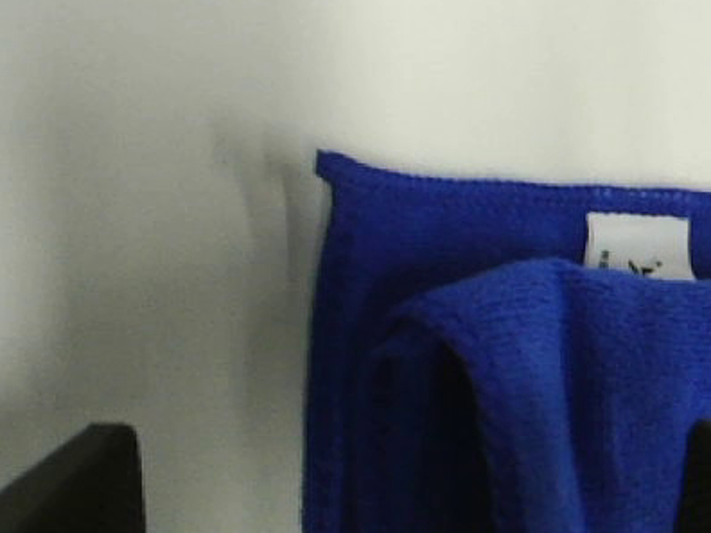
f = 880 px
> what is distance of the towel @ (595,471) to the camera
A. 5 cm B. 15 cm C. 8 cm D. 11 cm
B
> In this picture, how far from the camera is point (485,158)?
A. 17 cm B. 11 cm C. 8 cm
A
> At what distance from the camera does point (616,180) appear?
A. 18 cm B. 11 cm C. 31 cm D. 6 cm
A
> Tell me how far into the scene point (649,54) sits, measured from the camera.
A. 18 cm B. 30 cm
A
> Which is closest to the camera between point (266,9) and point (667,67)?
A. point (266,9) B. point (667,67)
A
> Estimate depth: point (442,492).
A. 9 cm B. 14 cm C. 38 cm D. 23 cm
B
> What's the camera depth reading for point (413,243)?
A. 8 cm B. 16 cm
B
